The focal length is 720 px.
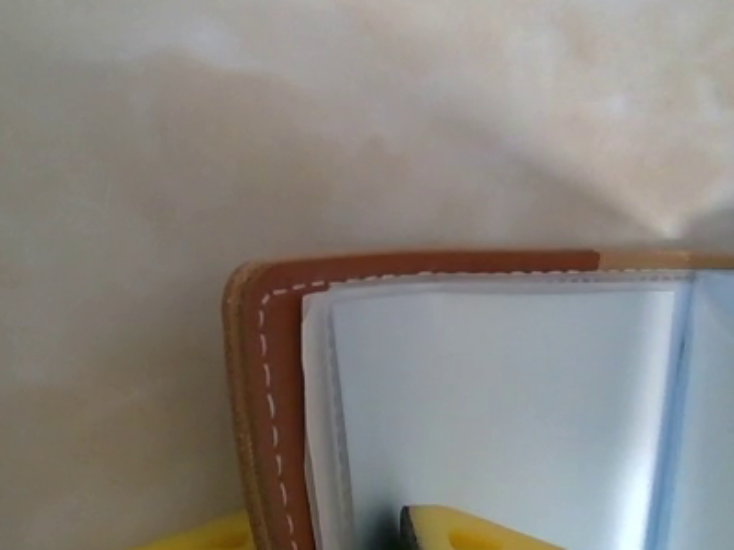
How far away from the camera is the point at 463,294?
0.312ft

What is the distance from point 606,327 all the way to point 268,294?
57 mm

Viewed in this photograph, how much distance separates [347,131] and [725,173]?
0.063 m

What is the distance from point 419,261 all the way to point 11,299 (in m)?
0.048

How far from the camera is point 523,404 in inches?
4.01

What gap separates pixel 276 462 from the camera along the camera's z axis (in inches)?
2.83

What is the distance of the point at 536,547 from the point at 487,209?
0.043 metres

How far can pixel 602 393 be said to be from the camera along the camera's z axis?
0.108 metres

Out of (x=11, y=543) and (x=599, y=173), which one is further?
(x=599, y=173)

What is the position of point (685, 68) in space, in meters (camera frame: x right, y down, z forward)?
(0.046, -0.030, 0.106)

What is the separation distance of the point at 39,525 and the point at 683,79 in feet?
0.342

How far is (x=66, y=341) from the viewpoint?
7.9cm

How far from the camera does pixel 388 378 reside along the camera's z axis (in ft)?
0.295

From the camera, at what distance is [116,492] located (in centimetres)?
8.4

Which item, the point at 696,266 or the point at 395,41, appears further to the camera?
the point at 696,266

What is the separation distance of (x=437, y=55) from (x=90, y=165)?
0.044m

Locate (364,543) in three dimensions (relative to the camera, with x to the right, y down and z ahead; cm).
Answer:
(0.0, 3.2, 8.5)

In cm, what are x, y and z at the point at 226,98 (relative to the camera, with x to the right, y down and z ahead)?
(-1.6, -2.0, 8.1)

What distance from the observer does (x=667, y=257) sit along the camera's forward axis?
110mm

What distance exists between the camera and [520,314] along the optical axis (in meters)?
0.100

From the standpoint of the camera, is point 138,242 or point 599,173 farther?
point 599,173
